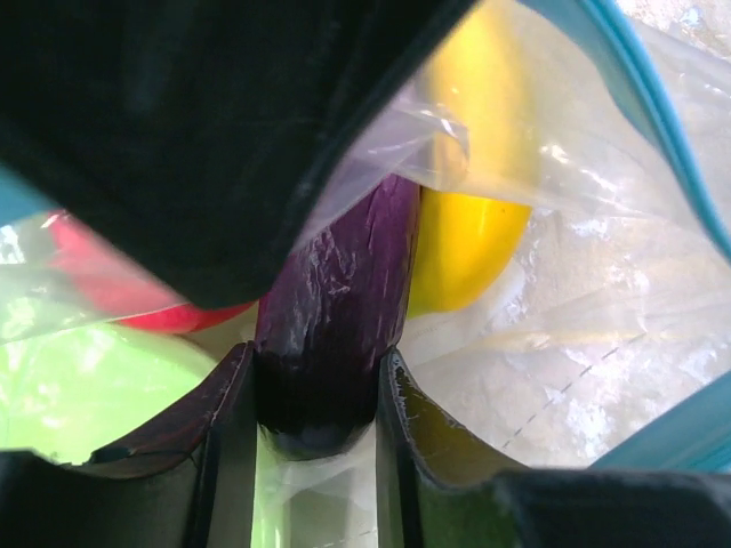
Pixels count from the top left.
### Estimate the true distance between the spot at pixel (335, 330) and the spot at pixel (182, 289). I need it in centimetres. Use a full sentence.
The spot at pixel (182, 289) lies at a distance from the spot at pixel (335, 330) of about 7.2 centimetres.

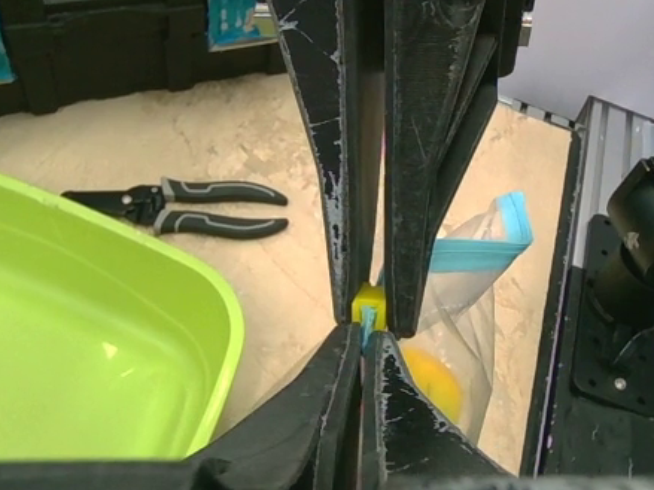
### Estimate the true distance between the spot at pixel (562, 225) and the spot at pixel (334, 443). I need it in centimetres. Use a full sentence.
The spot at pixel (334, 443) lies at a distance from the spot at pixel (562, 225) of about 56.3 centimetres.

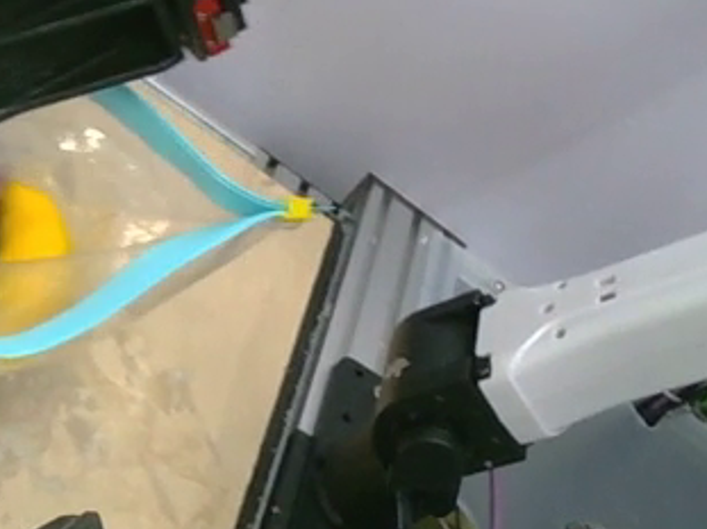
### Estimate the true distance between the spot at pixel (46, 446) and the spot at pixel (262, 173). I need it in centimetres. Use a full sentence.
The spot at pixel (262, 173) lies at a distance from the spot at pixel (46, 446) of about 29.5 centimetres.

